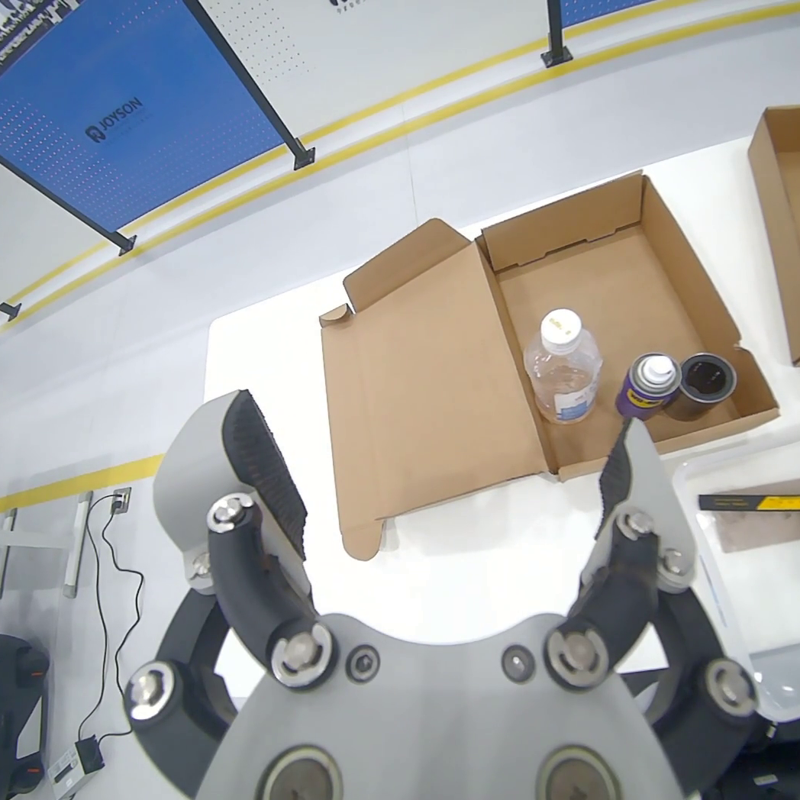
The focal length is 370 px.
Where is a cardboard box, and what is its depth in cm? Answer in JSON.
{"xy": [430, 395], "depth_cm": 44.8}
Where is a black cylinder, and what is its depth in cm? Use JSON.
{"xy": [708, 382], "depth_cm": 35.5}
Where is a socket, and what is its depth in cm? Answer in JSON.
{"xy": [121, 502], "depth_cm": 163.0}
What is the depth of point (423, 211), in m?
1.684
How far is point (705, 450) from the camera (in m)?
0.382
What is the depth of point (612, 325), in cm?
45.1
